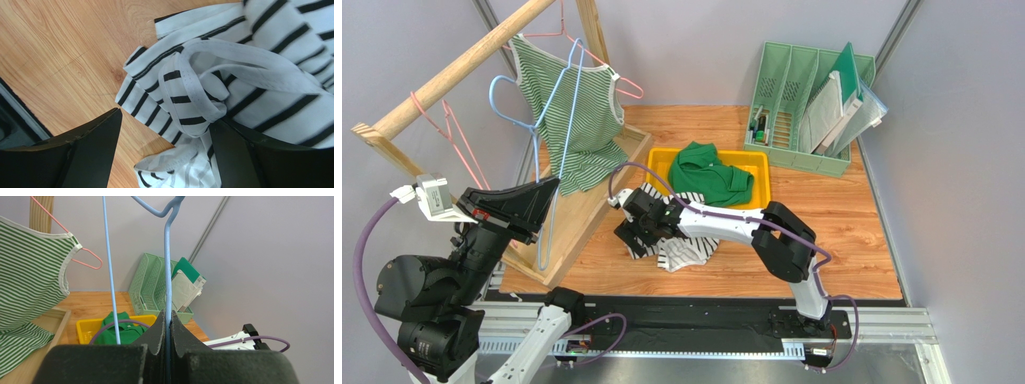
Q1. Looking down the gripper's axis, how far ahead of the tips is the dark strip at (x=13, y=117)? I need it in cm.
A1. Around 2.3 centimetres to go.

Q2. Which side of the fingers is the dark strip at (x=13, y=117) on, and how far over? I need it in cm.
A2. Estimate: 18.1 centimetres left.

